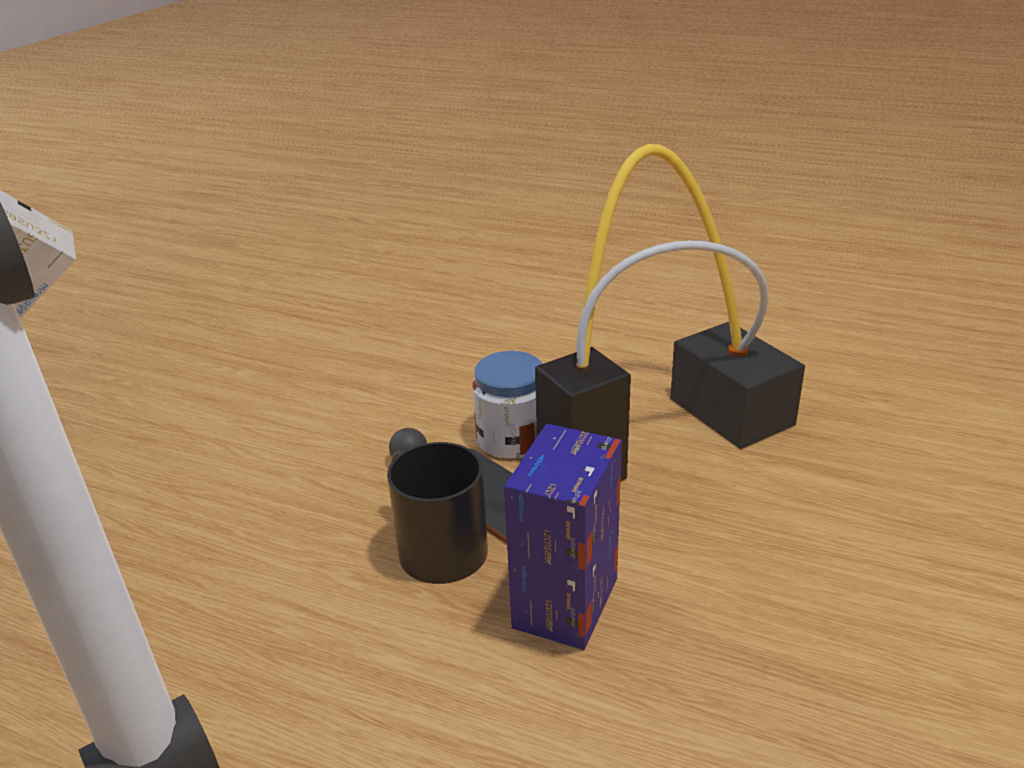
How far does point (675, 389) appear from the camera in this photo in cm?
109.0

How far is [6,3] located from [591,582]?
3003 mm

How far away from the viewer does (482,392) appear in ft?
3.24

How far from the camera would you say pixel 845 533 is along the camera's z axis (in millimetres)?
900

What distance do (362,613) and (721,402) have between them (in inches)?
17.85

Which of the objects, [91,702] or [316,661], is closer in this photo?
[91,702]

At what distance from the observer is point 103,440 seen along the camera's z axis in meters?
1.08

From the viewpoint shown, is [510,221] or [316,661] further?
[510,221]

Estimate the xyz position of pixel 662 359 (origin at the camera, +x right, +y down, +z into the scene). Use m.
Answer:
(0.194, -0.032, 1.186)

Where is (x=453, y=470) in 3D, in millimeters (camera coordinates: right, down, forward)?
(-57, 84, 894)

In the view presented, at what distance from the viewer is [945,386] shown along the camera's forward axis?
1109mm

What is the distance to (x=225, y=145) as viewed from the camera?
2.01m

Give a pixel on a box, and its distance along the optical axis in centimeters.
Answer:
(563, 533), 72.6 centimeters

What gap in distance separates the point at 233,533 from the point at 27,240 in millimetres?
357

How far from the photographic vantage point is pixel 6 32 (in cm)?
289.4

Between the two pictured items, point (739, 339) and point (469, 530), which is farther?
point (739, 339)

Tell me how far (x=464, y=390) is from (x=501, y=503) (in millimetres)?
234

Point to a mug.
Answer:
(439,524)

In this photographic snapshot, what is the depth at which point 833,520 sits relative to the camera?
91.6 cm
